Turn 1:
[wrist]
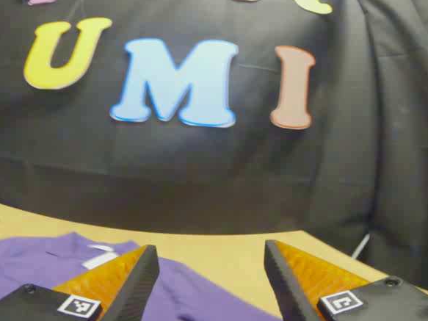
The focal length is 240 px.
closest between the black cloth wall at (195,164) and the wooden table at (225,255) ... the wooden table
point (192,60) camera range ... 719 millimeters
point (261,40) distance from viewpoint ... 763 millimeters
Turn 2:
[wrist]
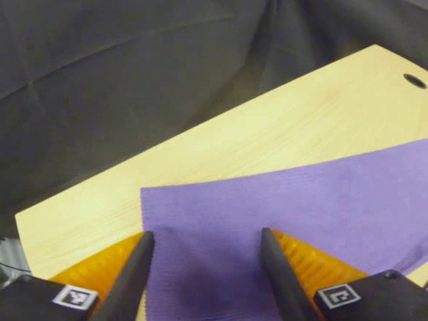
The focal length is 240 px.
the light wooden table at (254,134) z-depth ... 232 millimeters
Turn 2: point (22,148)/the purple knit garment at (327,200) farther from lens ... point (22,148)
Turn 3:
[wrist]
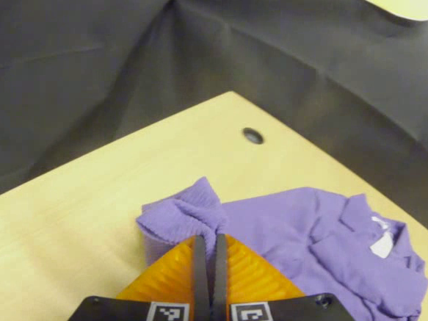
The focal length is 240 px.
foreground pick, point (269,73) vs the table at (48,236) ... the table at (48,236)
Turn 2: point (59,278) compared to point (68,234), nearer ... point (59,278)
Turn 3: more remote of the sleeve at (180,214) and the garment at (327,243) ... the garment
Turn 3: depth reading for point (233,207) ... 331 millimeters
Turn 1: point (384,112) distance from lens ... 715 millimeters
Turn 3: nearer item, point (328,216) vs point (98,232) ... point (98,232)
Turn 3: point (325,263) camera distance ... 293 millimeters
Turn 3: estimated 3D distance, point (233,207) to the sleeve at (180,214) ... 165 millimeters
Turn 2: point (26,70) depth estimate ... 436 millimeters
